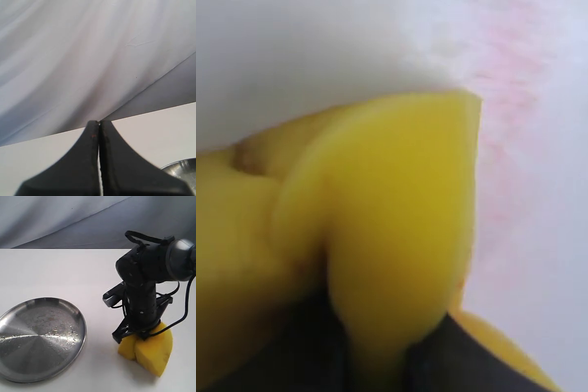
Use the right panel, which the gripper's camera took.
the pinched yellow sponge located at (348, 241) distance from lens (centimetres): 9.7
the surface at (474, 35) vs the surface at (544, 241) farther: surface at (544, 241)
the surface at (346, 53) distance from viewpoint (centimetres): 12.4
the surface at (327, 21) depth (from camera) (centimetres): 11.9
